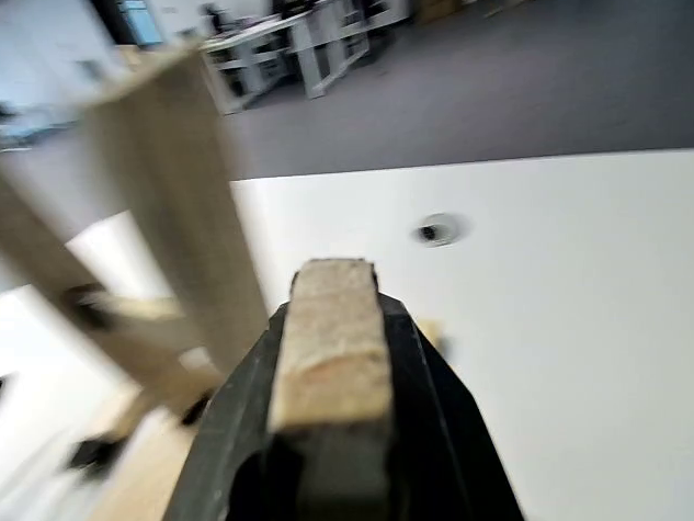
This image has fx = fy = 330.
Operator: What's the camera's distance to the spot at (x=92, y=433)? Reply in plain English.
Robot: The depth of the spot at (x=92, y=433) is 270 mm.
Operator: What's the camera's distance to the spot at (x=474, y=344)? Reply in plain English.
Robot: The depth of the spot at (x=474, y=344) is 261 mm.
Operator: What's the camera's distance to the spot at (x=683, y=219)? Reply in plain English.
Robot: The depth of the spot at (x=683, y=219) is 293 mm.
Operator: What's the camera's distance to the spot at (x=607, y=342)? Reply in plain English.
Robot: The depth of the spot at (x=607, y=342) is 234 mm.
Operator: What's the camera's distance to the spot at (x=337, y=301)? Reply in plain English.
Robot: The depth of the spot at (x=337, y=301) is 72 mm.
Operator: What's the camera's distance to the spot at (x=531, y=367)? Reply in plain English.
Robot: The depth of the spot at (x=531, y=367) is 236 mm.
